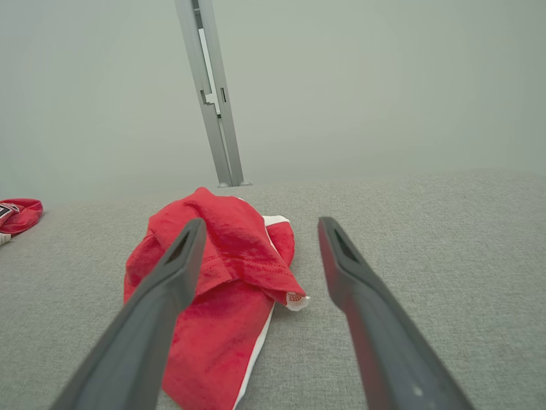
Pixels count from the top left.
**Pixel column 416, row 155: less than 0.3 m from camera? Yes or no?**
no

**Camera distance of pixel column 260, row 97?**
69.9 cm

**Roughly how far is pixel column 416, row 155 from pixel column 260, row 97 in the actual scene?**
42.7 cm

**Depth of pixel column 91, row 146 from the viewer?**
78.6 cm

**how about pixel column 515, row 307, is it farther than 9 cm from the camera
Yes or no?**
yes

